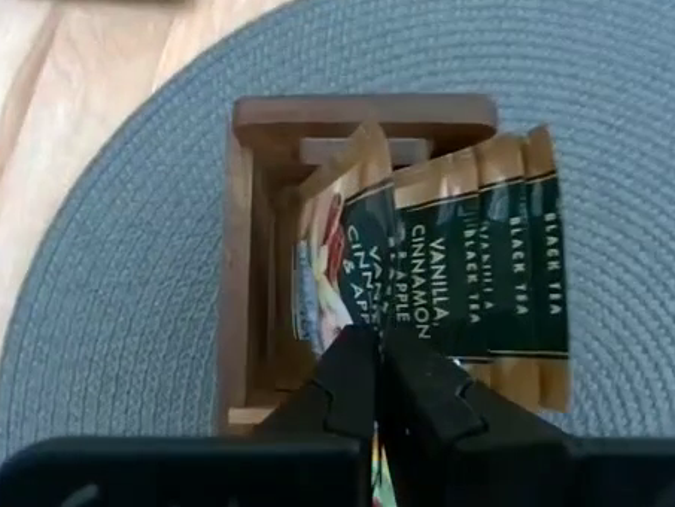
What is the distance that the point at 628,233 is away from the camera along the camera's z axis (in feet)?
0.60

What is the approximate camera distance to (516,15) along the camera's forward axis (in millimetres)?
198

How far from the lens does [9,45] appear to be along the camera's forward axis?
0.20m

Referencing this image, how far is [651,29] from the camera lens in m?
0.20

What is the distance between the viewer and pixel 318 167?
0.14 m

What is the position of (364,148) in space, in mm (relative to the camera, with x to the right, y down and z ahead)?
(7, -26, 124)

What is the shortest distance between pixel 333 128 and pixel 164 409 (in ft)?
0.38

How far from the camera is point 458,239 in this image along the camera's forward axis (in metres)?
0.12

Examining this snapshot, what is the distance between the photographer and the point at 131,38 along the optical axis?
19.8 centimetres

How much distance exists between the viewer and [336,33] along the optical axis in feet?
0.65

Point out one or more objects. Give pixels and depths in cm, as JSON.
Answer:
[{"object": "tea packet", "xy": [336, 269], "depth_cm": 11.9}]

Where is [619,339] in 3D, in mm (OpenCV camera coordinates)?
(102, 31, 178)

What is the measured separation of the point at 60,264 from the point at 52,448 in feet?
0.56

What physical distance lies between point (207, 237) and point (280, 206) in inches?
1.87

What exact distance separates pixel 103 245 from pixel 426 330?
0.13 m

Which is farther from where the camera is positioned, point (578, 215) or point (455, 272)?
point (578, 215)

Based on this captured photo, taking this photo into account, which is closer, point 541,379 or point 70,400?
point 541,379

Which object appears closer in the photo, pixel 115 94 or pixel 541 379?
pixel 541 379
